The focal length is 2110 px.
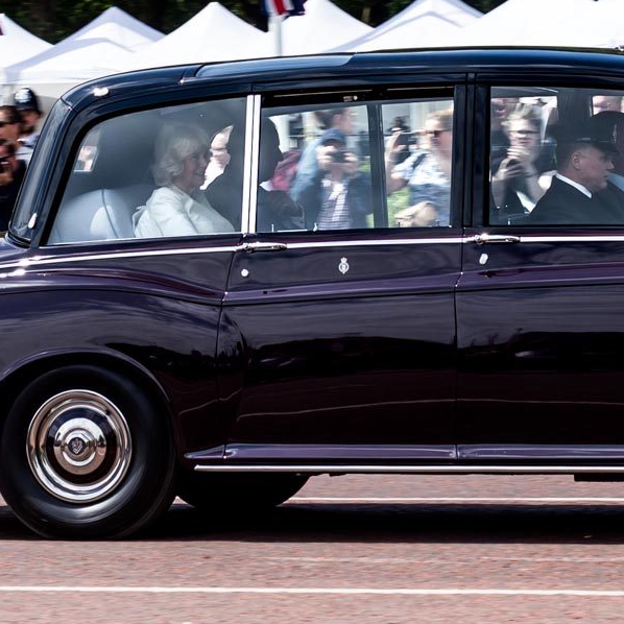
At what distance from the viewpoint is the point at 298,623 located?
6.75 metres

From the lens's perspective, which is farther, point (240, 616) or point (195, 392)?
point (195, 392)

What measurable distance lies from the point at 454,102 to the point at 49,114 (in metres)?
1.86

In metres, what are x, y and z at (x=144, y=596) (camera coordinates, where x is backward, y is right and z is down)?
(-7.34, -0.58, 0.98)

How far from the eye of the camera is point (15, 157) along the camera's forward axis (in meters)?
13.0

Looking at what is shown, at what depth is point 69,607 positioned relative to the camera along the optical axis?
7.14 m

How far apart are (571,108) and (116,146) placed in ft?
6.14

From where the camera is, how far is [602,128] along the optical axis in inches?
315

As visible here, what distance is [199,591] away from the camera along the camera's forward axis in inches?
293

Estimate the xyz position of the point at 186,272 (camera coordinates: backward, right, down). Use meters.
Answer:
(-8.31, -0.49, -0.15)

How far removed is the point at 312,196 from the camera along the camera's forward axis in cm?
826

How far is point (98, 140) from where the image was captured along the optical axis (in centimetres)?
861

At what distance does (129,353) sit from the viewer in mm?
8296

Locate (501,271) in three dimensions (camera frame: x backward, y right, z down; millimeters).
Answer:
(-7924, 713, -151)

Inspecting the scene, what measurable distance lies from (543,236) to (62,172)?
6.66 ft

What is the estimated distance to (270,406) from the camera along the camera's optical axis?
26.6 ft

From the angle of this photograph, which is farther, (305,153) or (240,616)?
(305,153)

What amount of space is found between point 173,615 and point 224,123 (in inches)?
88.8

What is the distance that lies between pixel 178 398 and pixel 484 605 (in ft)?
5.83

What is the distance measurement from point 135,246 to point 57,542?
1228mm
